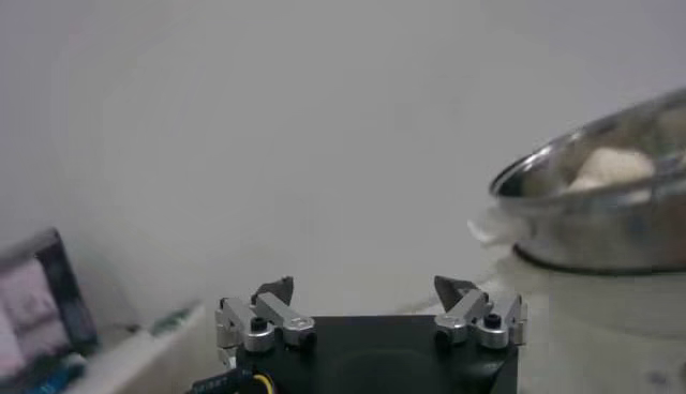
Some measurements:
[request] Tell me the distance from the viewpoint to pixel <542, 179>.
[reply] 44.0cm
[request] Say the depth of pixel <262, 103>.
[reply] 67.5cm
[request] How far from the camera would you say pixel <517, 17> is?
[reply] 59.7cm
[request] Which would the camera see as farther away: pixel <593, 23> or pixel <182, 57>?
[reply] pixel <182, 57>
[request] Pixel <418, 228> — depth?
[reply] 67.6cm
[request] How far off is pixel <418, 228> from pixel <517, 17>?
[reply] 40.5cm
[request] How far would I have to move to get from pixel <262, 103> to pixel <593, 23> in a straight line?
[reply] 59.4cm
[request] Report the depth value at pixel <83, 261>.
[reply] 77.3cm
